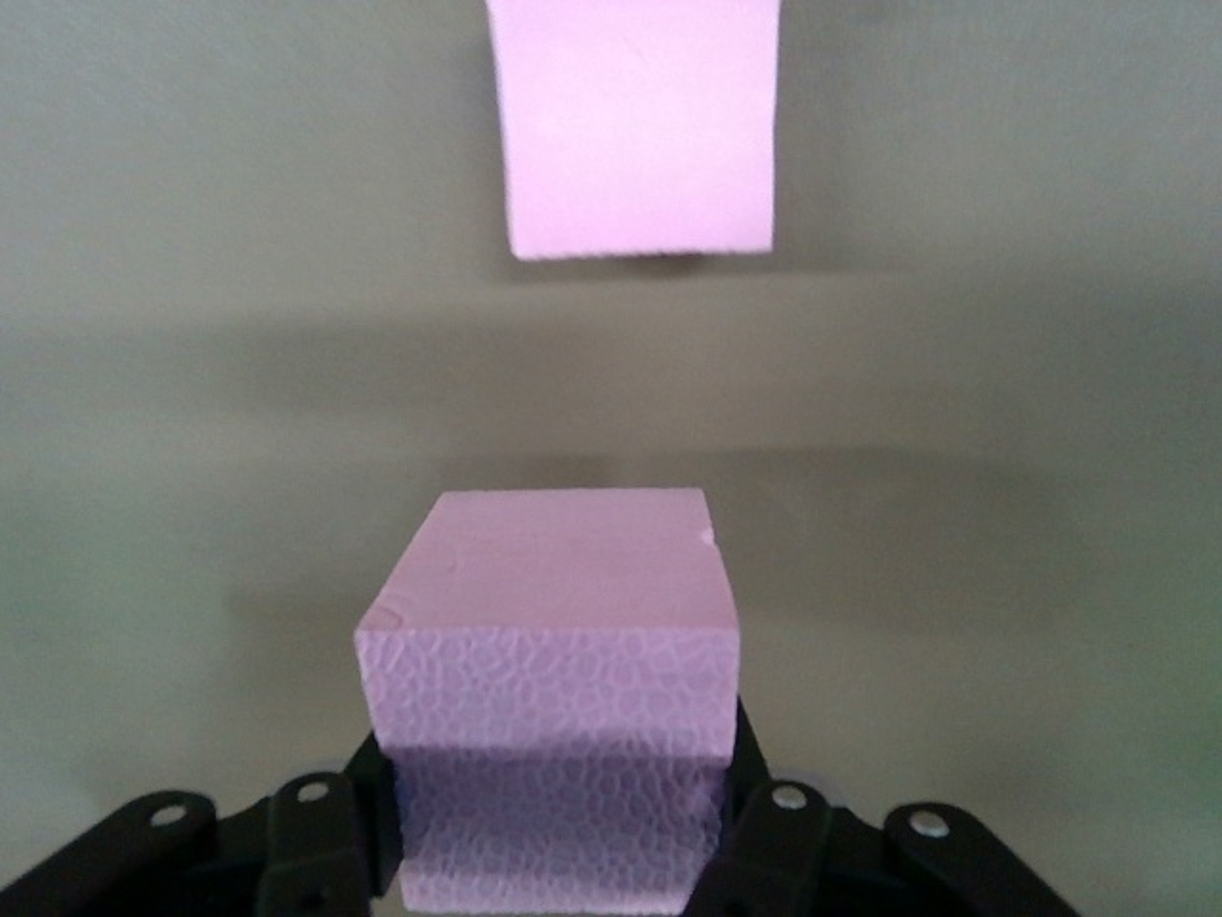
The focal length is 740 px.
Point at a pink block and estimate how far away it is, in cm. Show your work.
Pixel: (548, 635)
Edges: (367, 701), (736, 701)
Apparent size = 736 - 367 = 369 px
Physical size: about 5.8 cm
Depth = focal length * physical size / apparent size = 740 * 5.8 / 369 = 11.6 cm
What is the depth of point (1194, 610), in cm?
25.9
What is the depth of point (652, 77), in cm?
15.0
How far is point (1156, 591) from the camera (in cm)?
25.7
